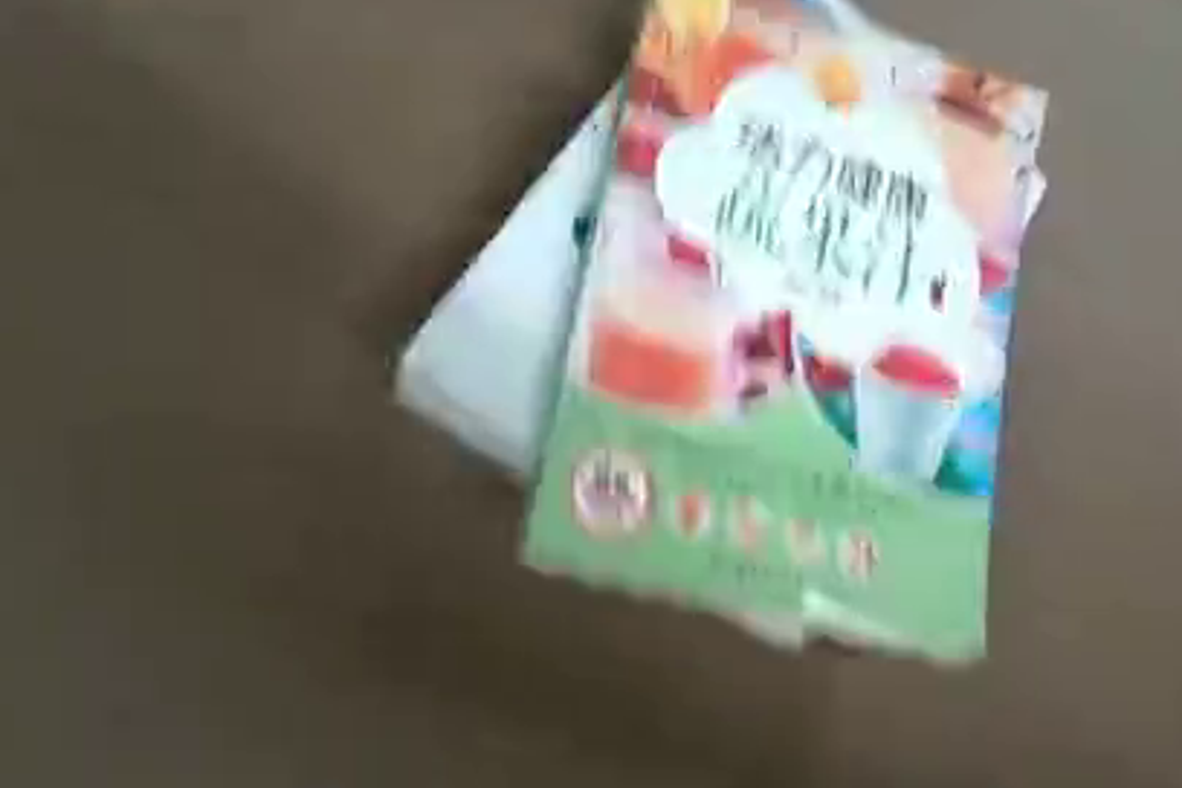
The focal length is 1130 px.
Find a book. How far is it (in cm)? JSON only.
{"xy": [772, 444], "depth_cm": 41.5}
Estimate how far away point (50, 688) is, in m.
0.353
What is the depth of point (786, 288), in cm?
42.6
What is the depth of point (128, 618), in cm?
36.5
